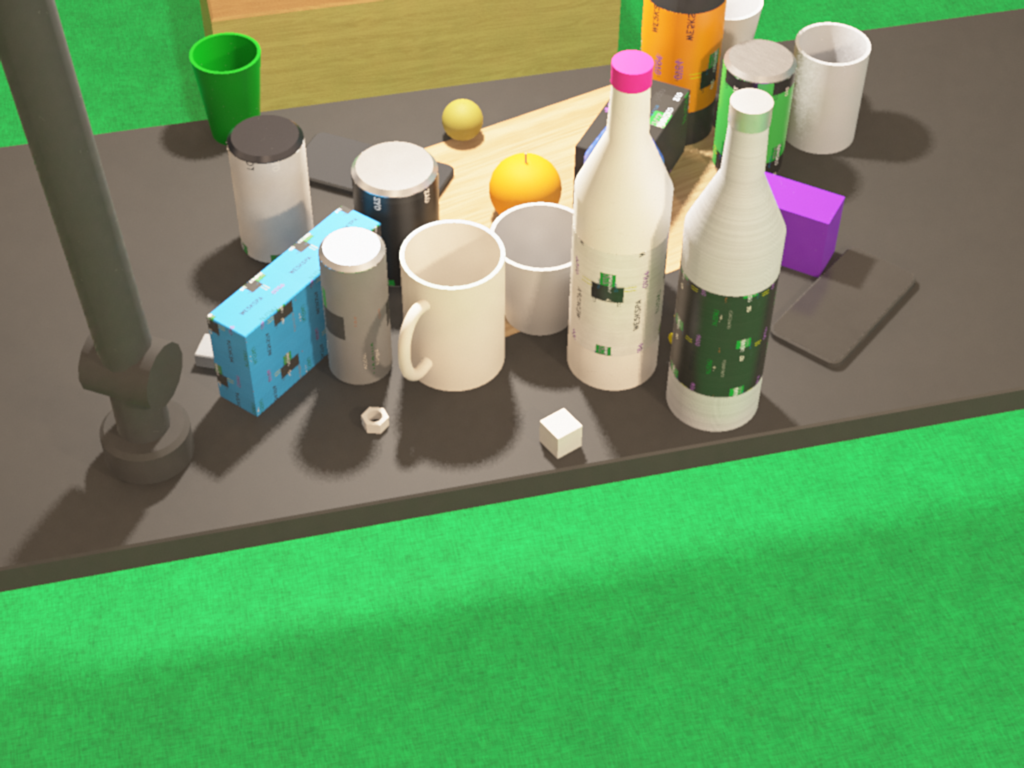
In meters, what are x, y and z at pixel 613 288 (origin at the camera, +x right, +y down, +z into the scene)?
(0.080, -0.075, 1.304)

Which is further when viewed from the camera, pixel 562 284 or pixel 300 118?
pixel 300 118

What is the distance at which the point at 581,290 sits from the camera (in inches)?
52.17

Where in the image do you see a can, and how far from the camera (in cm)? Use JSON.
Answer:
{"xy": [396, 195], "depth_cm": 139.3}

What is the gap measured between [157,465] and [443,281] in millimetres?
286

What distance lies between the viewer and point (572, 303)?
1.351 m

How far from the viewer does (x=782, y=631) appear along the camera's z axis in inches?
92.46

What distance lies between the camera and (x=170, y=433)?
1.302 meters

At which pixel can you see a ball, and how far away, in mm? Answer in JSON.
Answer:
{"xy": [462, 119], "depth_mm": 1590}

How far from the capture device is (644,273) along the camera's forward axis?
1298mm

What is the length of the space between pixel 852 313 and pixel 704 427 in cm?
19.0

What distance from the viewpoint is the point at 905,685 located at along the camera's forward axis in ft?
7.503

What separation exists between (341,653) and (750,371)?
1157mm

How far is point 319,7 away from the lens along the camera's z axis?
8.879ft

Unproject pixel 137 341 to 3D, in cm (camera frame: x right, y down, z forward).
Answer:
(-27.5, -3.1, 122.0)

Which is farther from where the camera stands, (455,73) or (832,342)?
(455,73)

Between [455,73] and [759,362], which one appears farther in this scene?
[455,73]

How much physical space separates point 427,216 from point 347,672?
3.404ft

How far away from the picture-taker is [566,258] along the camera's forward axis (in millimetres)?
1440
